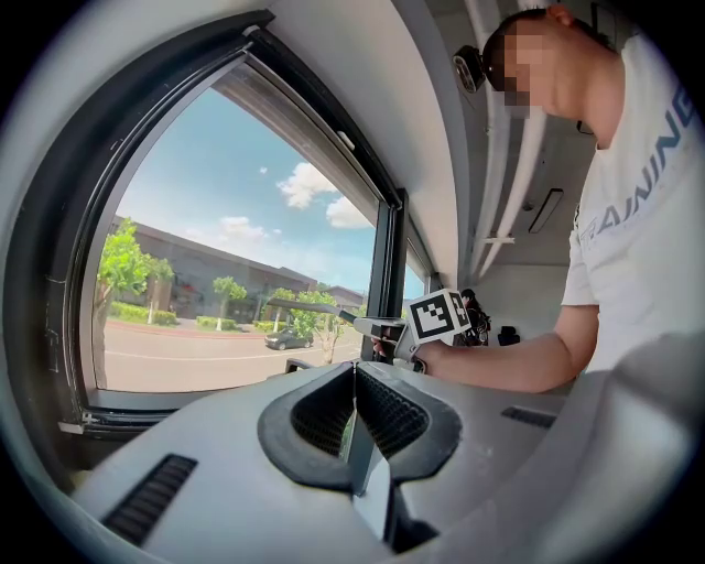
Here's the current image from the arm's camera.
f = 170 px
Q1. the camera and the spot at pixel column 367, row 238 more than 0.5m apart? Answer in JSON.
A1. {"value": true}

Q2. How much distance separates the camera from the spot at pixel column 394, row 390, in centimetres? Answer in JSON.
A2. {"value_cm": 7.0}

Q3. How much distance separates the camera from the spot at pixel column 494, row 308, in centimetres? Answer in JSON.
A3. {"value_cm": 295.0}

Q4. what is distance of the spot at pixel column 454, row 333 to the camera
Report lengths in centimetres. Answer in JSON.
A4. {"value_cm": 19.6}

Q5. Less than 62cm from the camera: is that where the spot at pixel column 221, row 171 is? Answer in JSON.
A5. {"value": true}

